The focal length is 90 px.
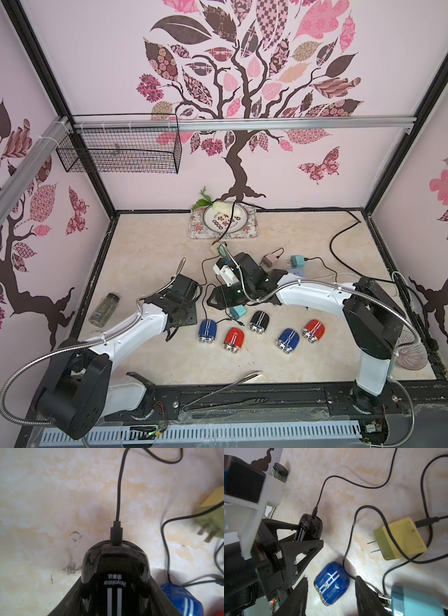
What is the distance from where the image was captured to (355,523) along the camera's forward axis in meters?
0.178

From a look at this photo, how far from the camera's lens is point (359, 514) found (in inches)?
6.88

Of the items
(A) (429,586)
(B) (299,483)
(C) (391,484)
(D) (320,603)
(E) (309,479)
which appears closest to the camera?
(A) (429,586)

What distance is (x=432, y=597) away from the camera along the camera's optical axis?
11.8cm

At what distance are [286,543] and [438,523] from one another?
0.192 metres

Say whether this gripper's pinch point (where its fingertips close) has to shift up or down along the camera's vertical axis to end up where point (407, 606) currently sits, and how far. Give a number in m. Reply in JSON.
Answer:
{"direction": "down", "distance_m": 0.033}

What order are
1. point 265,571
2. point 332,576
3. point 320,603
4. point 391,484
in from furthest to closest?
point 320,603 > point 332,576 > point 391,484 > point 265,571

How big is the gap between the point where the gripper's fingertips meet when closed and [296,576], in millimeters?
73

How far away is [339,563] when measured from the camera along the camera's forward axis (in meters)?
0.197

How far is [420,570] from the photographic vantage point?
0.426 feet

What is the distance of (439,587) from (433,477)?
4.97 inches

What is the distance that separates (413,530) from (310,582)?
0.783ft

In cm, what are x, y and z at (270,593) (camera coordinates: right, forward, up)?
(-8.1, 11.4, -7.1)

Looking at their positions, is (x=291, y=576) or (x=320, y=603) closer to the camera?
(x=291, y=576)

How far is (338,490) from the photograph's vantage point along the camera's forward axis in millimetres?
199

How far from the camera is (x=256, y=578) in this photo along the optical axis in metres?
0.117

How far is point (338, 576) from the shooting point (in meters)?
0.166

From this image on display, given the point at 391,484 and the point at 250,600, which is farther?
the point at 250,600

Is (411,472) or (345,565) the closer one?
(411,472)

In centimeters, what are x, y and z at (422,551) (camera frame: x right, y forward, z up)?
(9.5, 11.1, -2.0)

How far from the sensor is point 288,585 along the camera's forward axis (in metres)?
0.130

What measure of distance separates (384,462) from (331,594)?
225mm

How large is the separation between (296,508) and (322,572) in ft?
0.653

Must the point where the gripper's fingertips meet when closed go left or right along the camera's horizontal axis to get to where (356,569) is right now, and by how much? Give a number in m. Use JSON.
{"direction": "right", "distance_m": 0.042}

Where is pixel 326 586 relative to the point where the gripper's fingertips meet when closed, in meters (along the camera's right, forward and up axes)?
(-0.014, 0.077, -0.045)

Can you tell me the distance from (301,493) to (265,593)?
24.0 centimetres

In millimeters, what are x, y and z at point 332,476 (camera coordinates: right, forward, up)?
(-9, 209, 117)
